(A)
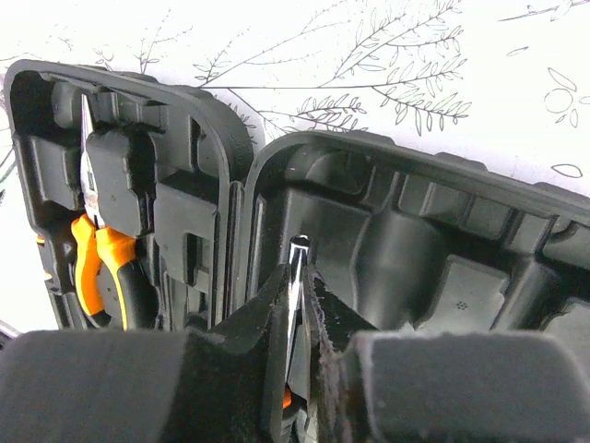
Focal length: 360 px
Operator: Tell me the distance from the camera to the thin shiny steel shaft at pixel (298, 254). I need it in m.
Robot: 0.145 m
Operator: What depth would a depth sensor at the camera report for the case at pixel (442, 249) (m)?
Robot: 0.132 m
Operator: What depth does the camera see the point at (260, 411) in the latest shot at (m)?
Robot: 0.061 m
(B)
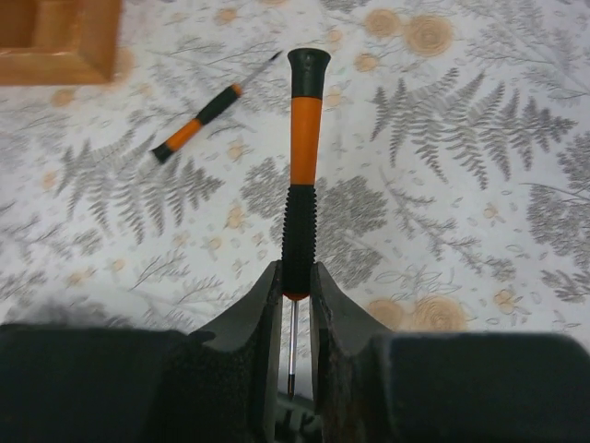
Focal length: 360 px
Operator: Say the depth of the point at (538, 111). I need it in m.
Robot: 0.285 m
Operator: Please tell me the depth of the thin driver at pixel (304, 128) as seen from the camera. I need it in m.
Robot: 0.132 m
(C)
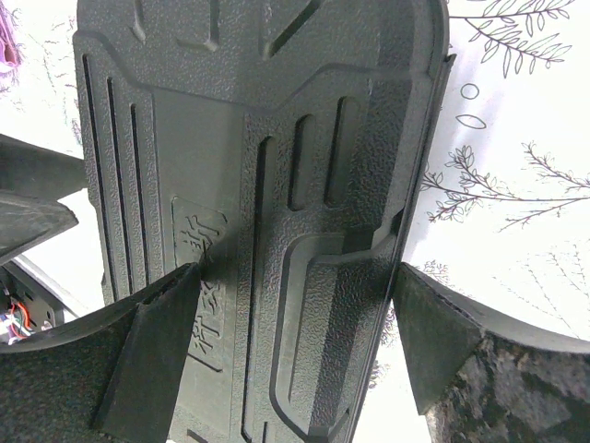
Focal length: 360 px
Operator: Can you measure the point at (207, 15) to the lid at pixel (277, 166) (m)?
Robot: 0.048 m
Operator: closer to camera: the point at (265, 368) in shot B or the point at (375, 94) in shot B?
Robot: the point at (265, 368) in shot B
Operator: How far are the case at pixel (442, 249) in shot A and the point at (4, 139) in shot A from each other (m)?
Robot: 0.311 m
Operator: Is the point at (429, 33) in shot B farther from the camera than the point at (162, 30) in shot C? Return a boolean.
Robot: true
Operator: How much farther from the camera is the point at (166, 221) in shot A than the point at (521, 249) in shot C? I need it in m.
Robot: 0.031 m
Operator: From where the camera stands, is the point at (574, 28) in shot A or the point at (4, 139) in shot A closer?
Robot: the point at (574, 28) in shot A
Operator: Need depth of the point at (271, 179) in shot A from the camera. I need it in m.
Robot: 0.142 m
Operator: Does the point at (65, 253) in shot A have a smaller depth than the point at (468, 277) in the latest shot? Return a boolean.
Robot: false
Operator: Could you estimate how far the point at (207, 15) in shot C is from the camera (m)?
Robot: 0.104 m
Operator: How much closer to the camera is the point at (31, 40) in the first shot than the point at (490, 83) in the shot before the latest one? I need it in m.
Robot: 0.082 m
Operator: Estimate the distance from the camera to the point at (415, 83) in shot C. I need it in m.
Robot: 0.088 m
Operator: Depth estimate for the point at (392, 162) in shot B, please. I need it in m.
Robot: 0.293 m
